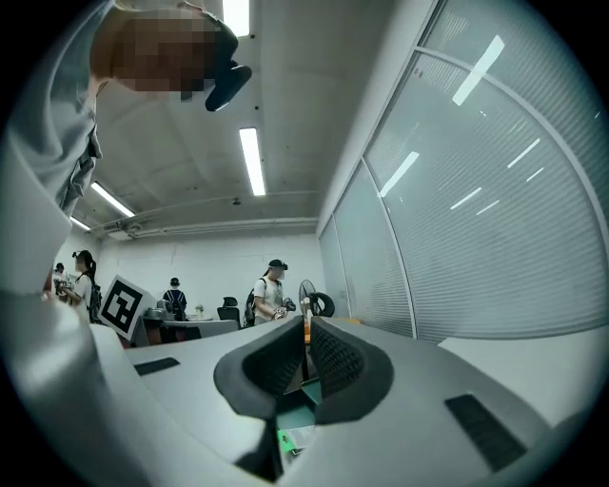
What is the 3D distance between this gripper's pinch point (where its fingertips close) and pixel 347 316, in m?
2.39

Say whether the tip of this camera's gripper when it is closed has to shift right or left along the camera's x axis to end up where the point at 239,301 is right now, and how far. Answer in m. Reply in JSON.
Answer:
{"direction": "left", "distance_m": 1.622}

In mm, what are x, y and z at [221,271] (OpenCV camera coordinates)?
(-2211, 670, 3418)

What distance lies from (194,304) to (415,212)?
459.5cm

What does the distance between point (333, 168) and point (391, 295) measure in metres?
2.12

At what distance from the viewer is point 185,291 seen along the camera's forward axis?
122.41 inches

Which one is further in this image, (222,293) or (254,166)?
(222,293)

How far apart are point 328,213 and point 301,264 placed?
1.55m

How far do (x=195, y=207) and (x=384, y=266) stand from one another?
4.89 m

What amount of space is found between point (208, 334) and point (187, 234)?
195.47 inches

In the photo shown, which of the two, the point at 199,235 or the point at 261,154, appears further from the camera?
the point at 199,235

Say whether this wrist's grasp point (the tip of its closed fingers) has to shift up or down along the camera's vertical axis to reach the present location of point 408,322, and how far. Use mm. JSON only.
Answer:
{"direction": "down", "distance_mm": 552}

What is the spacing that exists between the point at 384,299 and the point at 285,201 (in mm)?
3283

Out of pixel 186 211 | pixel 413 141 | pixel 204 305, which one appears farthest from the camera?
pixel 186 211

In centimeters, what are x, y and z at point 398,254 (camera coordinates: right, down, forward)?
(74.6, 6.8, 104.2)

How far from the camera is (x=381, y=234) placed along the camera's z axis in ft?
4.17

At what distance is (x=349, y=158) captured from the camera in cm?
167.9

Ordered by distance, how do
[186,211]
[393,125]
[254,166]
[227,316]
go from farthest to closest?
1. [186,211]
2. [227,316]
3. [254,166]
4. [393,125]

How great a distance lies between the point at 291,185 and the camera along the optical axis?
11.848 feet

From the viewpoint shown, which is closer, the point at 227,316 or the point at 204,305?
the point at 227,316

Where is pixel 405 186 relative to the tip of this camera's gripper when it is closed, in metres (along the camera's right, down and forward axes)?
(0.762, -0.500, 0.804)

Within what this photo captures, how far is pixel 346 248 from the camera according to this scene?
2098mm

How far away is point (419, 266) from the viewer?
849mm

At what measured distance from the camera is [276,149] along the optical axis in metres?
2.60

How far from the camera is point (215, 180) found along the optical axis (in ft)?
10.59

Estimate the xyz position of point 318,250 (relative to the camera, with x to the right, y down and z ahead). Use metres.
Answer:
(0.334, 0.124, 3.798)

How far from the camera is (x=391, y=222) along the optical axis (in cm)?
111.3
